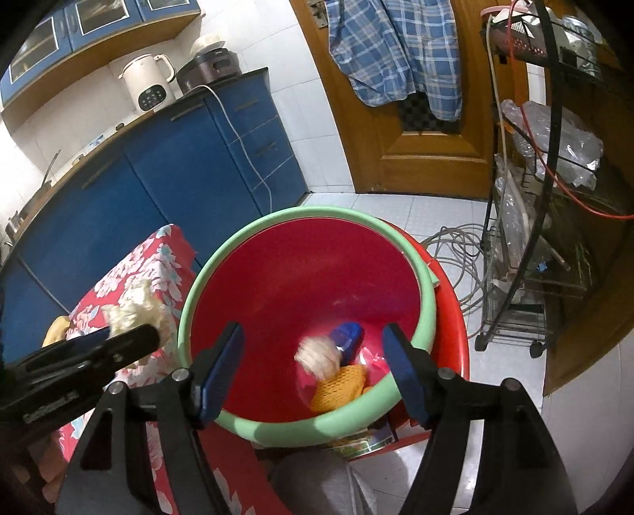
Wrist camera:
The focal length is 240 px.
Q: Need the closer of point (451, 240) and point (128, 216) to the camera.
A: Point (128, 216).
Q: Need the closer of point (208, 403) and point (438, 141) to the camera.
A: Point (208, 403).
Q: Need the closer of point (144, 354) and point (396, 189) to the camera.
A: Point (144, 354).
